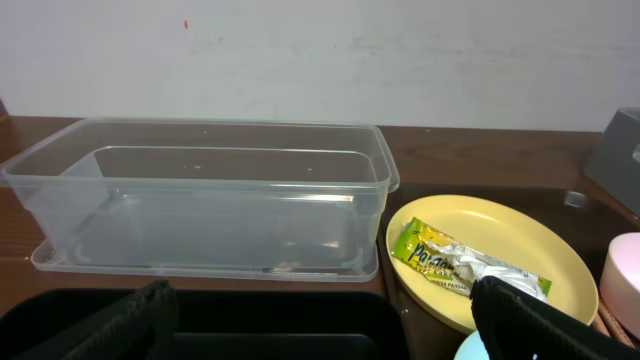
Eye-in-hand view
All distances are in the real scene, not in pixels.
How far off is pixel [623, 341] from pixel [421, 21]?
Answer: Approx. 46.9 cm
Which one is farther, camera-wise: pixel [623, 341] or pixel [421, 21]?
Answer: Pixel [421, 21]
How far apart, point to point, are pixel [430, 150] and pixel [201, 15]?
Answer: Approx. 42.3 cm
